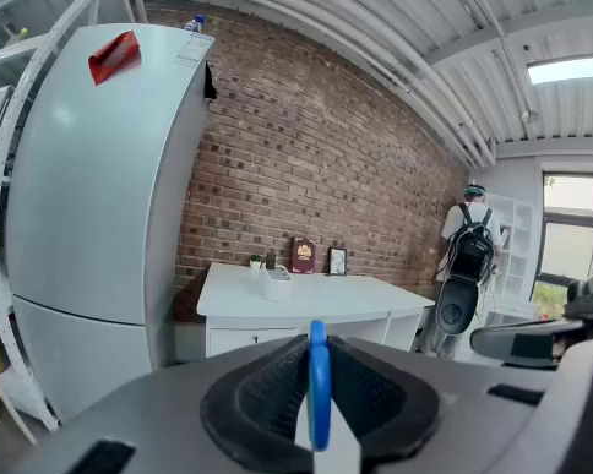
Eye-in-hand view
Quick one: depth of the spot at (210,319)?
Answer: 535 mm.
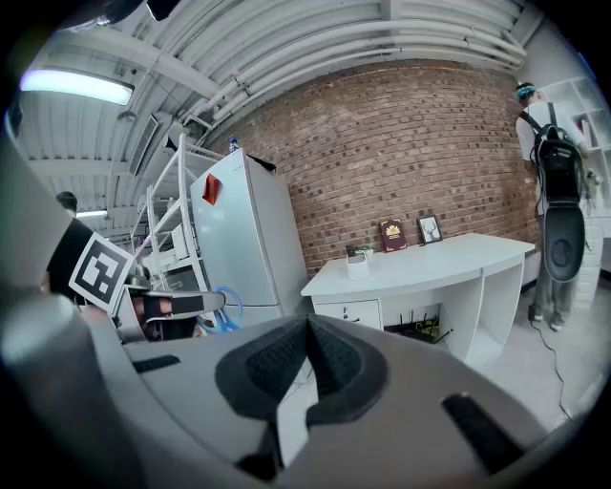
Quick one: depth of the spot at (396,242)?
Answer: 947 mm.
